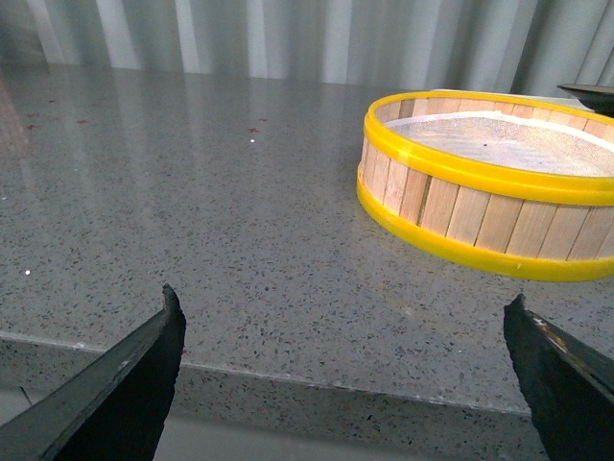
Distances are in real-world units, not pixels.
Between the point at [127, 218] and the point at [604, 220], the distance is 30.4 cm.
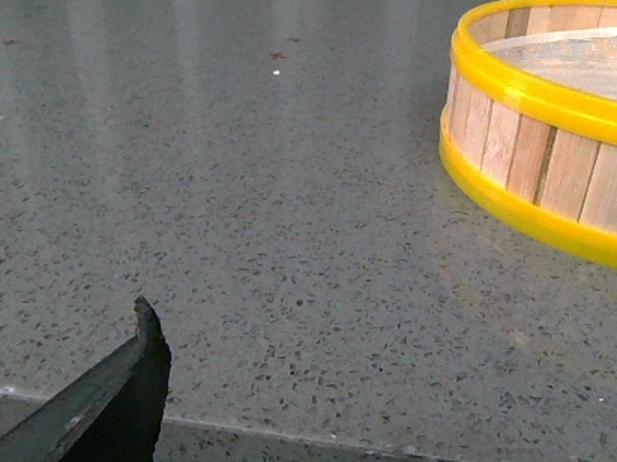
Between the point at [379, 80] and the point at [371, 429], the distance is 30.6 cm.
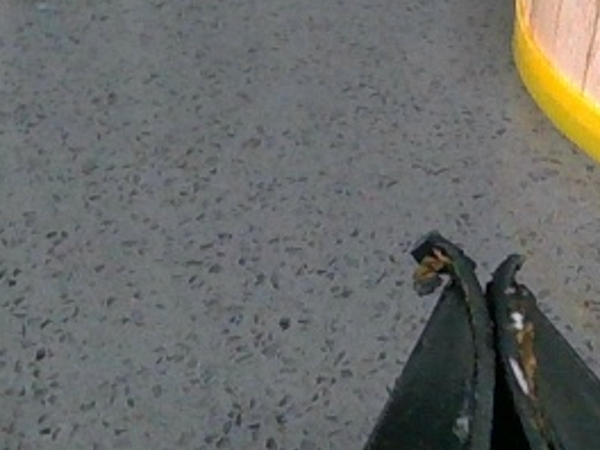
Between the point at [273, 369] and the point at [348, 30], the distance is 15.7 cm.
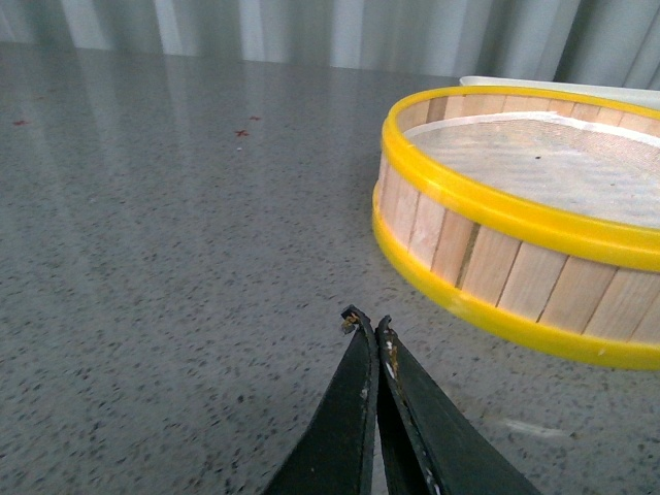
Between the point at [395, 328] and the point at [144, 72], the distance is 58.5 cm.
